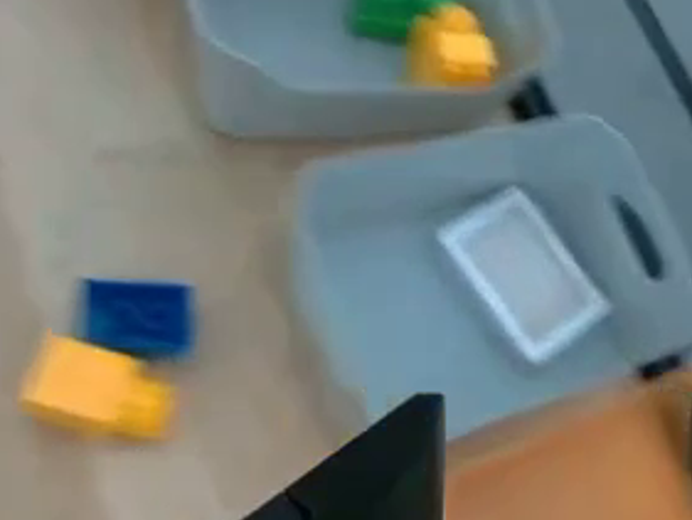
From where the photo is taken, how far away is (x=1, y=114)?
17.11 inches

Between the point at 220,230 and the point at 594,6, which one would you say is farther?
the point at 594,6

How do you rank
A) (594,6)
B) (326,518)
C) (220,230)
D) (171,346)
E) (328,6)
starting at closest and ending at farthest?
(326,518)
(171,346)
(220,230)
(328,6)
(594,6)

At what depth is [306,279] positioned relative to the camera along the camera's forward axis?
37.0cm

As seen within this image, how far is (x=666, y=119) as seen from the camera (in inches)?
68.81

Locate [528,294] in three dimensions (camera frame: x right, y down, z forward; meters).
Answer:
(0.104, 0.019, 0.441)

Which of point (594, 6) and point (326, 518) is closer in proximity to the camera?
point (326, 518)

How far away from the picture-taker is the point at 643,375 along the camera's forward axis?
17.95 inches

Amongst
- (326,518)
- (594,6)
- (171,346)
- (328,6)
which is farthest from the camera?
(594,6)

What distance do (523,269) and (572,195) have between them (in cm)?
5.6

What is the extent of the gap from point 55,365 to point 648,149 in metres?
1.581

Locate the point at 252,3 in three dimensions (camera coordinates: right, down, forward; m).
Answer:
(-0.053, -0.154, 0.500)

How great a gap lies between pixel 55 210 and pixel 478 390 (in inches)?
9.17

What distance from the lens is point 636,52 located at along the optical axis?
181.7 cm

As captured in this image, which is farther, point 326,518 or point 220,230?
point 220,230

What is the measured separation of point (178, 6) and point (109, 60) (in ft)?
0.185

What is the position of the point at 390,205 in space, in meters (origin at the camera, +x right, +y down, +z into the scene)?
(0.026, -0.029, 0.436)

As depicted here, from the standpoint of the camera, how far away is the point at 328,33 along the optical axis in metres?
0.507

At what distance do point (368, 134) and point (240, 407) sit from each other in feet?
0.579

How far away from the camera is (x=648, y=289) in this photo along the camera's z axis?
42.5 centimetres

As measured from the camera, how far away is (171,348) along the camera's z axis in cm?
38.1

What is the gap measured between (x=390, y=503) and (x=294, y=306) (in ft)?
1.121

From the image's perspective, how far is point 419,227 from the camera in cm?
46.1
